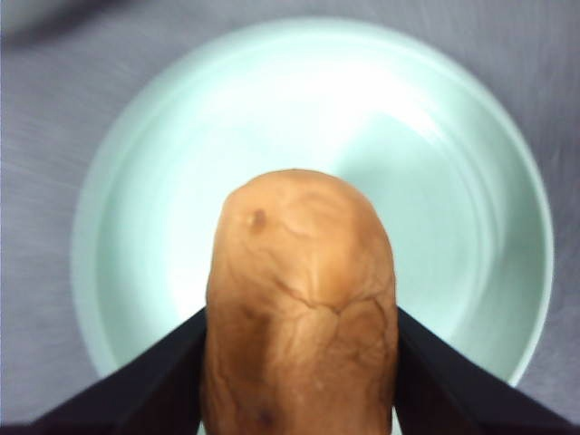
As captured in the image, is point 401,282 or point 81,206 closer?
point 401,282

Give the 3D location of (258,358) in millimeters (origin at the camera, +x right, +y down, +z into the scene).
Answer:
(-8, 30, 86)

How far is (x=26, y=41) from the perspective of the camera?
0.233 m

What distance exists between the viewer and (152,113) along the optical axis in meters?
0.193

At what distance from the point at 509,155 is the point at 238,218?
0.129m

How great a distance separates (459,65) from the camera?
20.1cm

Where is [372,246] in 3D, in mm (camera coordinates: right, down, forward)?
(18, 7, 97)

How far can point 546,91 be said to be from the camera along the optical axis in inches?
7.61

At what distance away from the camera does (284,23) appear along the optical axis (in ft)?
0.709

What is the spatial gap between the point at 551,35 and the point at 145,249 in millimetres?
220

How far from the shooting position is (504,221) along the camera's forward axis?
17.6 centimetres

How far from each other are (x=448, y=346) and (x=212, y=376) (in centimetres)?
5.4

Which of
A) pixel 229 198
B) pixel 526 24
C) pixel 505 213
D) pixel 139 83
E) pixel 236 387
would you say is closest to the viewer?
pixel 236 387

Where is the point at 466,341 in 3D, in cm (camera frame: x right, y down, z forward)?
(7.1, 5.3, 17.4)

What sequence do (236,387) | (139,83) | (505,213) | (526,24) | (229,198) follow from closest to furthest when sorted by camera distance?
1. (236,387)
2. (229,198)
3. (505,213)
4. (526,24)
5. (139,83)

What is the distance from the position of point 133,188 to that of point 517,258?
0.174 m

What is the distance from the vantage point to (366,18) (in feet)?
0.690

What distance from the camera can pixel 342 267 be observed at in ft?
0.295

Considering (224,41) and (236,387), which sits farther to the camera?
(224,41)

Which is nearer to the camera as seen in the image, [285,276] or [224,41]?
[285,276]

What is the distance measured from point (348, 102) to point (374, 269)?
121 millimetres

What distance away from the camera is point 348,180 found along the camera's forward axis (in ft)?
0.632

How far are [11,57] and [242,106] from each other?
14.9 centimetres
